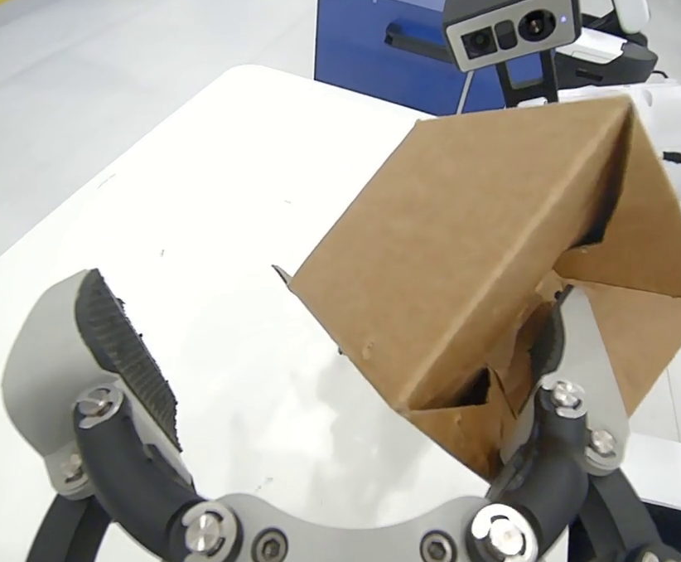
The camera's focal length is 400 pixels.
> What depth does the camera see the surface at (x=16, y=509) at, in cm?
28.2cm.
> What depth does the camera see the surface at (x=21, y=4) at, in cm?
222.1cm.
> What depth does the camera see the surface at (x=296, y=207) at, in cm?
49.6cm.
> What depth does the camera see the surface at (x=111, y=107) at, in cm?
169.8cm.
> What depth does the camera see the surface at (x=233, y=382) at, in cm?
35.7cm.
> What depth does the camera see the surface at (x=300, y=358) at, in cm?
37.7cm.
